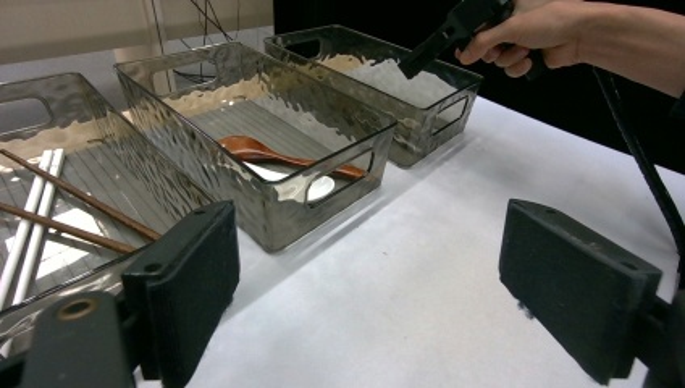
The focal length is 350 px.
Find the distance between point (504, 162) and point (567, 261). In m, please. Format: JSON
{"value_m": 0.40}
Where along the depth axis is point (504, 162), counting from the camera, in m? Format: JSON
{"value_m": 0.44}
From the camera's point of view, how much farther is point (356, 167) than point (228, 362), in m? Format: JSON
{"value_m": 0.16}
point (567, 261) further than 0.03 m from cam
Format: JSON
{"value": true}
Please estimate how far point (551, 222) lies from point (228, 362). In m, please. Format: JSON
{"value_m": 0.21}
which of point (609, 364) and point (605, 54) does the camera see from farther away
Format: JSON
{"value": "point (605, 54)"}
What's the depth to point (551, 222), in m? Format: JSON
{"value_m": 0.08}
